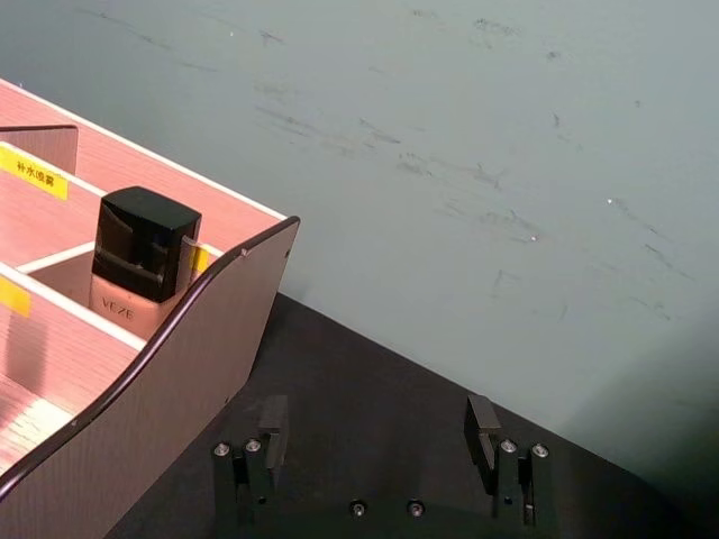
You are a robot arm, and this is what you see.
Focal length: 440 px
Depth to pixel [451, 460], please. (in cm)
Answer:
I'd say 33.2 centimeters.
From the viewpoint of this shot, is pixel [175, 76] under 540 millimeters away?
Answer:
Yes
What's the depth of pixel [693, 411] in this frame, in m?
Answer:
0.386 meters from the camera.
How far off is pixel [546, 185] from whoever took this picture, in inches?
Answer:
I'd say 14.1 inches.
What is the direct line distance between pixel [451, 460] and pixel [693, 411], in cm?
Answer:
My estimate is 23.3 centimeters.
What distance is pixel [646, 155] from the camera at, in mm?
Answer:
I'd say 330 millimeters.
